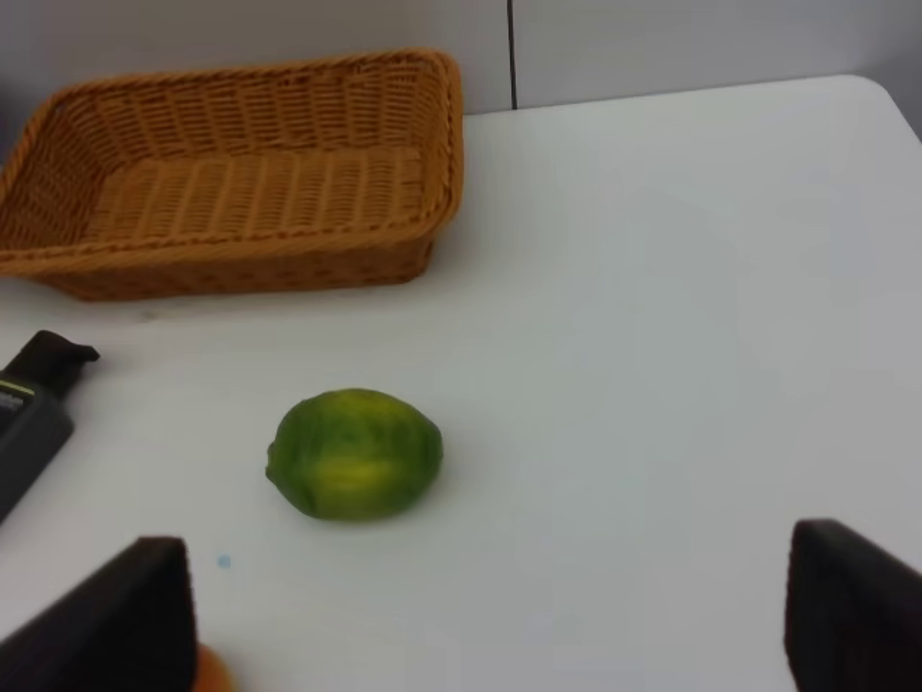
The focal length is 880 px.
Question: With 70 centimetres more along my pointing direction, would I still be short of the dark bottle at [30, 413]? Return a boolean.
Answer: false

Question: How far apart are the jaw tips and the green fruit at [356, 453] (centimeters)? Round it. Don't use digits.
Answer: twenty-eight centimetres

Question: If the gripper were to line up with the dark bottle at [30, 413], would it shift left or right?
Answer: left

